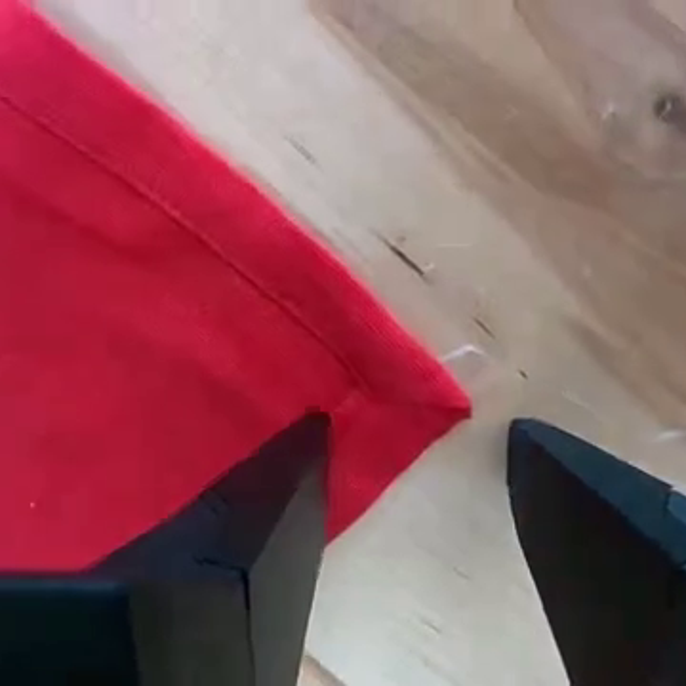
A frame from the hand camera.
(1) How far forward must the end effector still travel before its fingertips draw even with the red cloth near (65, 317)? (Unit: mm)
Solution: about 12 millimeters
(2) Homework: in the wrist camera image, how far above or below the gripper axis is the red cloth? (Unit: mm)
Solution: 20 millimeters up
